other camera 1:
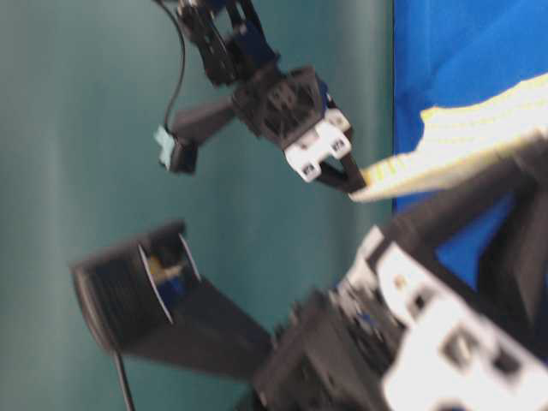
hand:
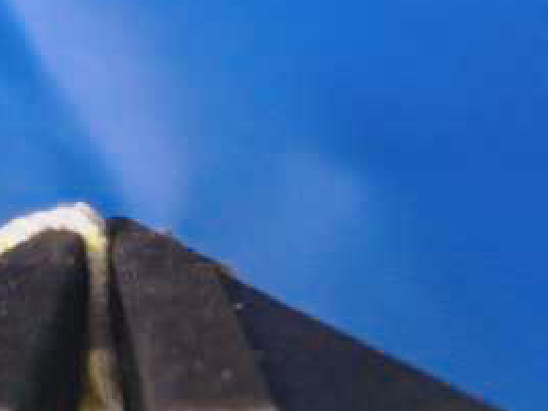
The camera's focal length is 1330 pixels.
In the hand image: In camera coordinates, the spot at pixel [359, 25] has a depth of 0.293 m.
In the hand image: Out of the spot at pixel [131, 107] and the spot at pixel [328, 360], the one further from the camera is the spot at pixel [131, 107].
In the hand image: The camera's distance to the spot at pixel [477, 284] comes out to 0.274 m.
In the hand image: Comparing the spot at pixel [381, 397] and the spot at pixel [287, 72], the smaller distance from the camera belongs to the spot at pixel [381, 397].
